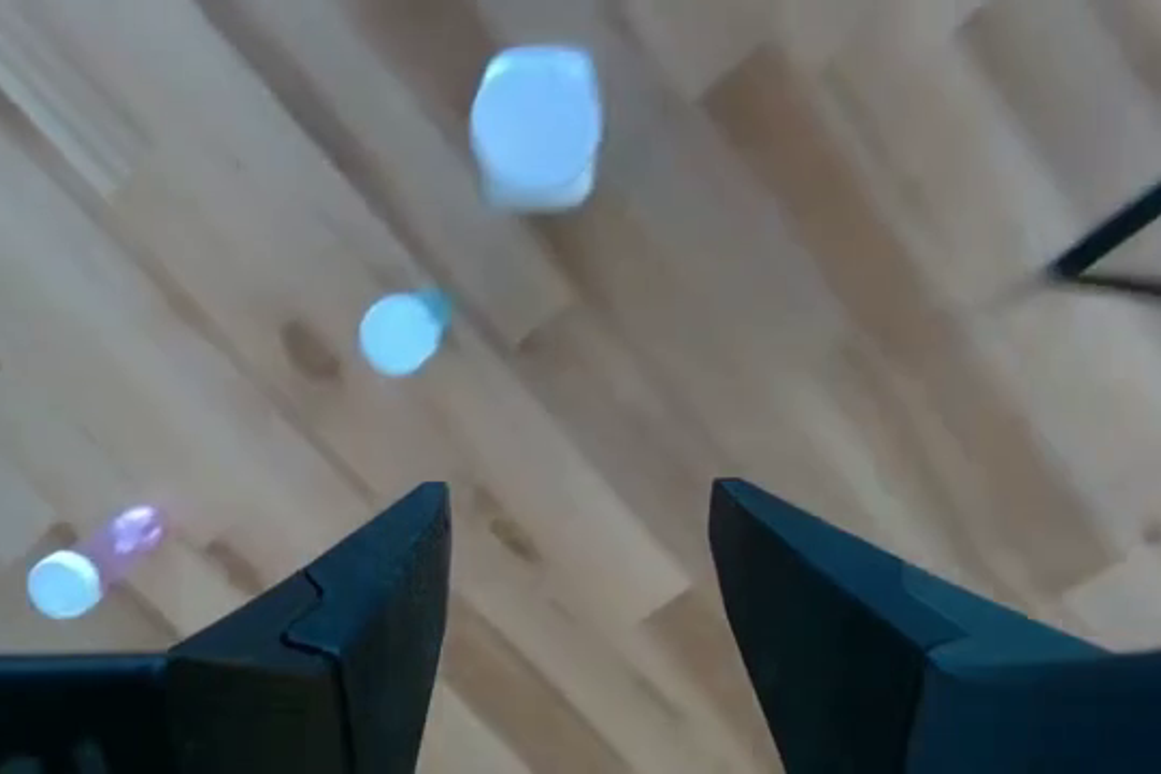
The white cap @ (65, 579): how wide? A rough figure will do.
3 cm

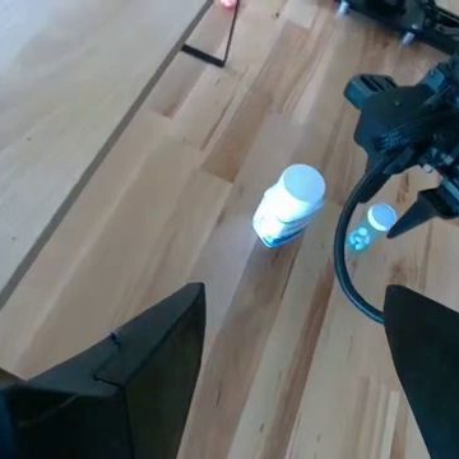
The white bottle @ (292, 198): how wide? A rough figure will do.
5 cm

